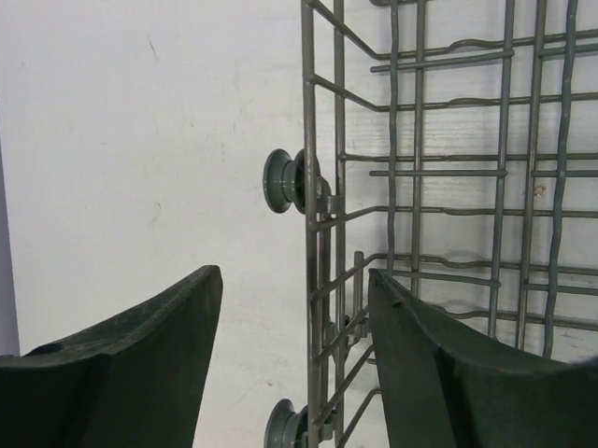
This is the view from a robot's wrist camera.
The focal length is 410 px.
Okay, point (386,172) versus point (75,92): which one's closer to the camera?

Point (386,172)

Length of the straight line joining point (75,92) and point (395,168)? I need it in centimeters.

Approx. 27.9 cm

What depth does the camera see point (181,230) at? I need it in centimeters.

Approx. 31.1 cm

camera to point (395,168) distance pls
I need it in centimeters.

Approx. 23.5 cm

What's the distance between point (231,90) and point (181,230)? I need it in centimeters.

Approx. 11.1 cm

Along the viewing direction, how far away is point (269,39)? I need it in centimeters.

Approx. 26.0 cm

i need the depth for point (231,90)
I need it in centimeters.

Approx. 27.7 cm

